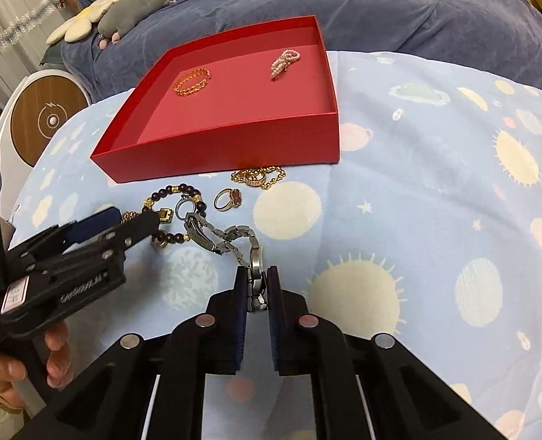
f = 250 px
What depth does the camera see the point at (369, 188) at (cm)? The point at (369, 188) sits about 17.5 cm away.
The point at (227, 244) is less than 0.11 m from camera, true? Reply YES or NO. NO
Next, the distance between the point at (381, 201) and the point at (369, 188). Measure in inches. ~0.6 in
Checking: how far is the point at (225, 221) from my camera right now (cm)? Depth: 19.1 cm.
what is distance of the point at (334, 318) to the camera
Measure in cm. The camera is 14.1 cm from the point at (334, 318).
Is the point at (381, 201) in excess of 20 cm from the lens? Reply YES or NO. NO
